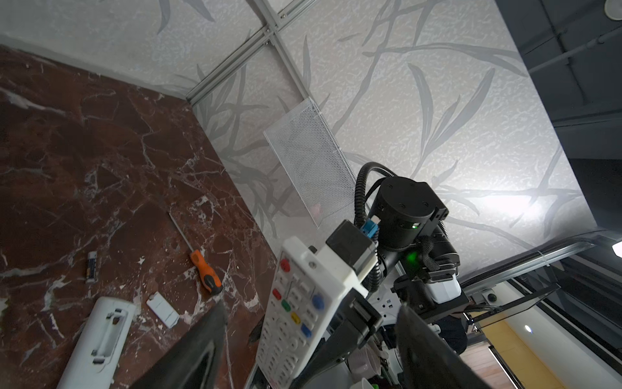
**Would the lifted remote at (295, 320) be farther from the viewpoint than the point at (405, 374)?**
Yes

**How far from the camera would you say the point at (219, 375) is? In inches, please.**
16

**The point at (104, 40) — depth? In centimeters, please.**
48

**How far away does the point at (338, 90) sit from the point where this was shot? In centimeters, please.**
73

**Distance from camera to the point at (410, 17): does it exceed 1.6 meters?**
No

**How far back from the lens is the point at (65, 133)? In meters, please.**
0.38

